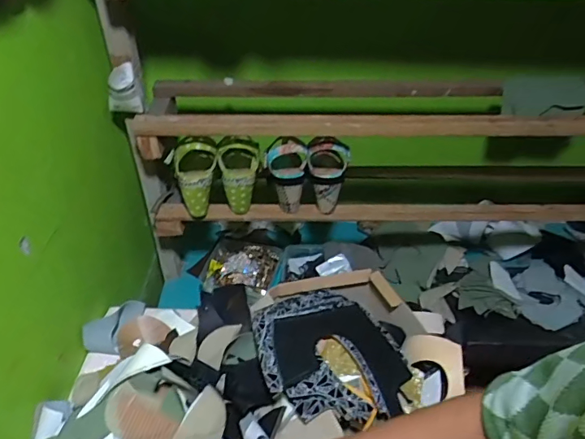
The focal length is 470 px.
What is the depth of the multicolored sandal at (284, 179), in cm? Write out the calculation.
Edges: (290, 136), (284, 212)
Real size ~ 14.8 cm
Size in pixels = sqrt((290 - 284)**2 + (212 - 136)**2) = 76 px
Depth = focal length * real size / size in pixels = 470 * 14.8 / 76 = 91.5 cm
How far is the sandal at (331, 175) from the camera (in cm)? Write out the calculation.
Edges: (328, 136), (328, 214)
Real size ~ 15.1 cm
Size in pixels = 214 - 136 = 78 px
Depth = focal length * real size / size in pixels = 470 * 15.1 / 78 = 91.0 cm
